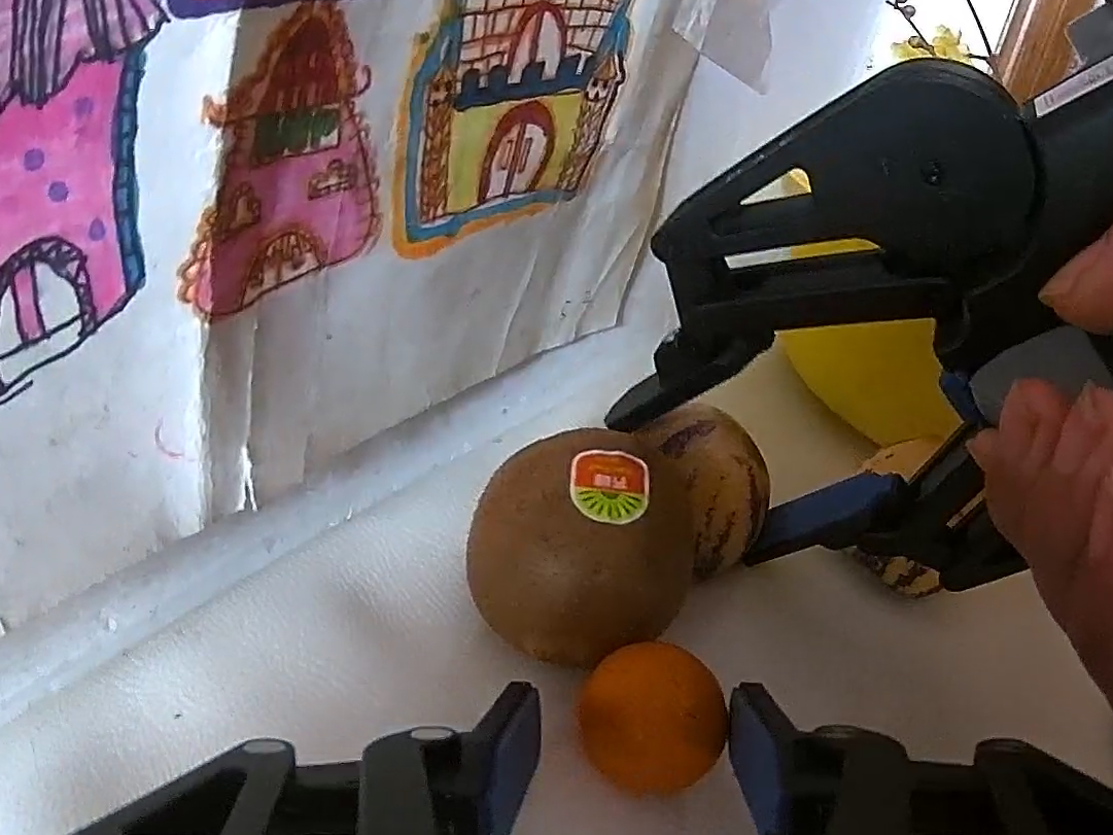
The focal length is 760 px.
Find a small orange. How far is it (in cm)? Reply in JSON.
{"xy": [652, 714], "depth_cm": 15.0}
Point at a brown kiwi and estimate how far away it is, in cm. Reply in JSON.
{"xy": [577, 547], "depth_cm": 16.6}
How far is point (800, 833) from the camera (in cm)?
9.9
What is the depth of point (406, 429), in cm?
20.6
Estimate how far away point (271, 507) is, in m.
0.174
